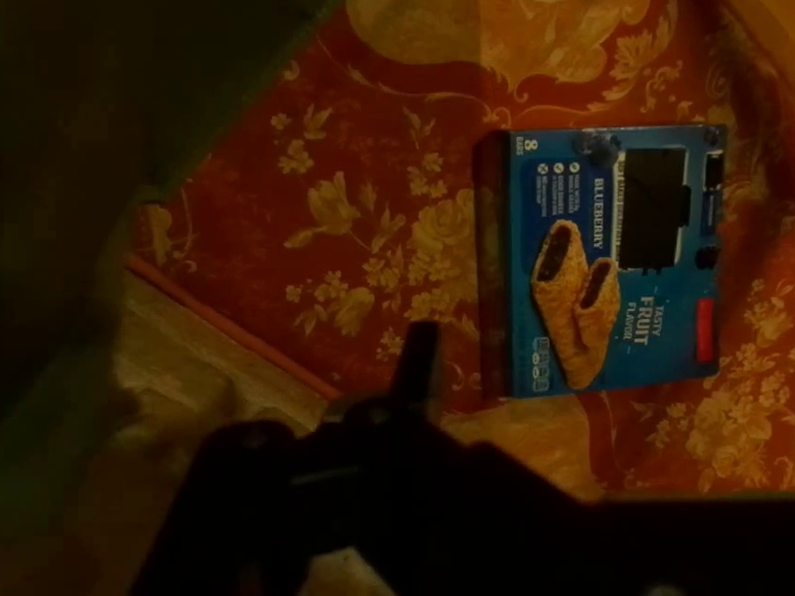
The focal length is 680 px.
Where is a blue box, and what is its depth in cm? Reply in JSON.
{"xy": [611, 250], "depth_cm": 52.3}
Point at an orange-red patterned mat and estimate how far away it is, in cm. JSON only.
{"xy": [393, 250], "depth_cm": 52.0}
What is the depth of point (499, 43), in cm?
48.9
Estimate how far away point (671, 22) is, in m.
0.509
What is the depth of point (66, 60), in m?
0.409
